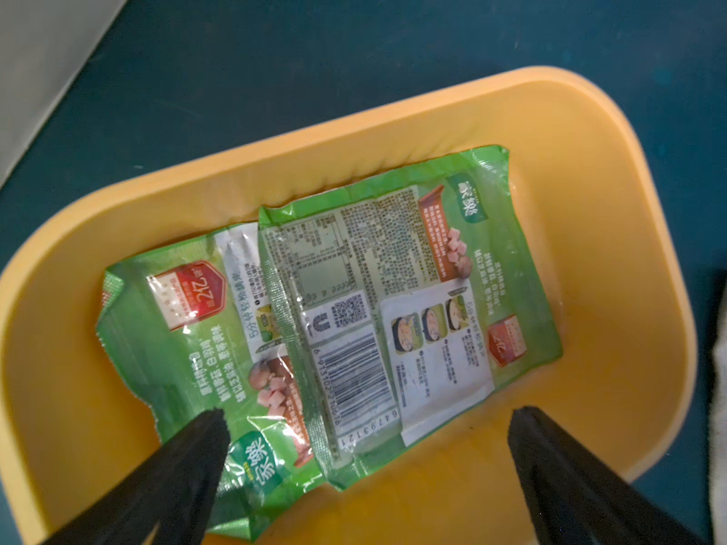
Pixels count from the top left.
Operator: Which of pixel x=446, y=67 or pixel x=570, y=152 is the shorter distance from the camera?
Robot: Pixel x=570, y=152
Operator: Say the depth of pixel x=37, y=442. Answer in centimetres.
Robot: 8.9 cm
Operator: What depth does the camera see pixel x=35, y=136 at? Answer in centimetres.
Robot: 14.1 cm
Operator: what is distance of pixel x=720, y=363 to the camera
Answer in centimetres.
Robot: 22.6 cm
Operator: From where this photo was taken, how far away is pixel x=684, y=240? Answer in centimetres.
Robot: 23.2 cm
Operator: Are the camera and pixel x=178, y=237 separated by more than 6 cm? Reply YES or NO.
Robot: YES
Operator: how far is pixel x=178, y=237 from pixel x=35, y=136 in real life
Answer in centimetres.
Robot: 9.0 cm
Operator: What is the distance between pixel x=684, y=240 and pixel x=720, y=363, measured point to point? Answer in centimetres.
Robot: 8.7 cm
